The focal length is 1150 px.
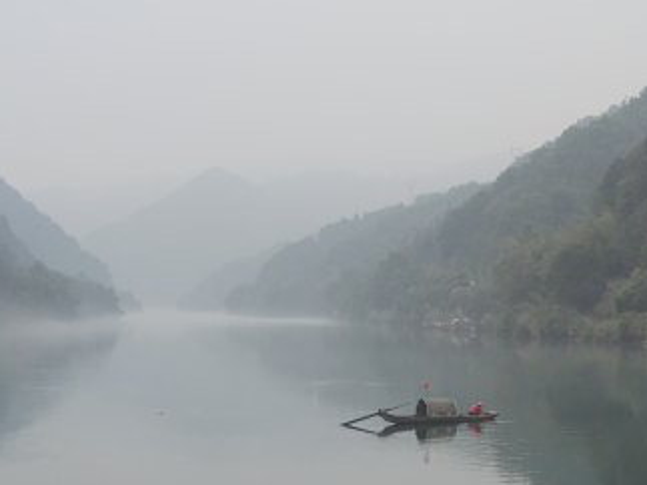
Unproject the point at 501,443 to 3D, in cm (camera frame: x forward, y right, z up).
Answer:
(3825, 604, -682)

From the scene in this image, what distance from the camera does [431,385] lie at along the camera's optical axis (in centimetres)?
6083

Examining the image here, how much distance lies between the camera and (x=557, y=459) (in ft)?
113

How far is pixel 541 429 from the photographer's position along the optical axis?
4112 centimetres

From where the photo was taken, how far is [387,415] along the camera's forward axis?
1713 inches

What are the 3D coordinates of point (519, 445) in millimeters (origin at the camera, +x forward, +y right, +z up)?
(37570, 6537, -6778)

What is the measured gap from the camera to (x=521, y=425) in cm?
4253

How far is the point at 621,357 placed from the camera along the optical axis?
77167 mm

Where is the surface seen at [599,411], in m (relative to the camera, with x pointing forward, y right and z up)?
(45.49, 11.21, -6.87)

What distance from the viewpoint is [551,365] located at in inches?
2867

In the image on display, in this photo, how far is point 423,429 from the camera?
42.8m

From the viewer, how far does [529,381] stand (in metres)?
61.1
